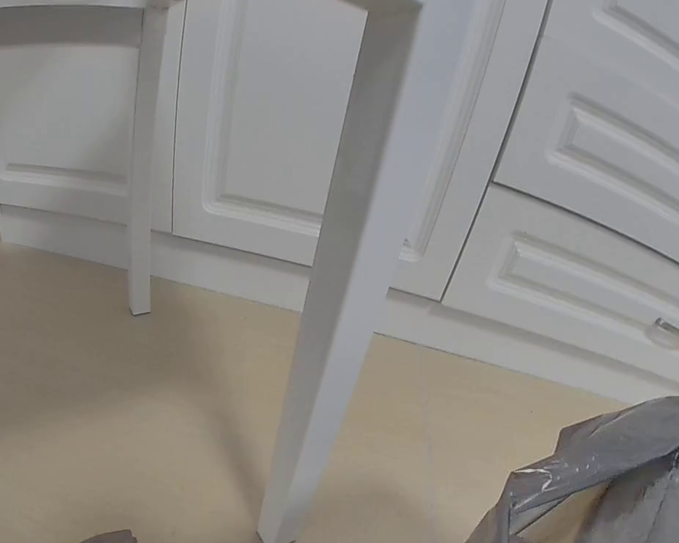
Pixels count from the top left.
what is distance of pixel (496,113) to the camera Roughly 42.8 cm.
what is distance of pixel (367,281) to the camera Roughly 15.0 cm.
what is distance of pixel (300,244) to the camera Roughly 52.5 cm.
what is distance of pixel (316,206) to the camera Roughly 50.4 cm.
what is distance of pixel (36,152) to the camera Roughly 49.3 cm.
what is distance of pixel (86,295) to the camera Roughly 49.6 cm.
